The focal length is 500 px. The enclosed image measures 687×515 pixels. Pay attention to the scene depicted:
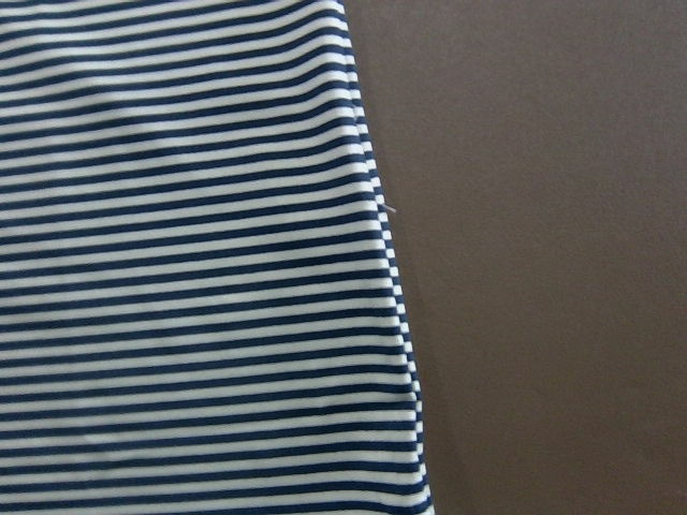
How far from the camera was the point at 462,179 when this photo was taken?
0.176 m

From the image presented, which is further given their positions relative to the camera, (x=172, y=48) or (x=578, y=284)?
(x=172, y=48)

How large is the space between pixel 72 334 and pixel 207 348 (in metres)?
0.052

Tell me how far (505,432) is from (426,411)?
27mm

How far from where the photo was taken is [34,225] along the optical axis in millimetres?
190

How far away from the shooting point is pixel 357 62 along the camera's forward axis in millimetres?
181

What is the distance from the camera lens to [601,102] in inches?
6.89

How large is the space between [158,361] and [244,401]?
3.5cm

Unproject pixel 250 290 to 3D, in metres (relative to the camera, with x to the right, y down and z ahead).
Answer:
(-0.034, 0.012, 0.178)

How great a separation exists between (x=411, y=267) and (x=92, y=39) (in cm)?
15.4

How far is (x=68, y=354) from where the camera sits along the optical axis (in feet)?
0.603

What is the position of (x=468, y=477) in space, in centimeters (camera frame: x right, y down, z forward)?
(4.2, 7.5, 16.8)

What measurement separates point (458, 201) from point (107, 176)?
0.132 meters

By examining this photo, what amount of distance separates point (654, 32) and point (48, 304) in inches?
9.52

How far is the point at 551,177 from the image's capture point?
17.4 cm

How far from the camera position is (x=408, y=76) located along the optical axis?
179mm

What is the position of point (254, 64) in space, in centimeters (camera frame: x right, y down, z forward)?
(-3.4, -7.2, 18.7)

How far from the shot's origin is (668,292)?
0.555 ft

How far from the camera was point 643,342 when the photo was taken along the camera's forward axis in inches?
6.63

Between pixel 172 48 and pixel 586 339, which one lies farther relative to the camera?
pixel 172 48

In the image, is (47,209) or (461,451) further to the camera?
(47,209)
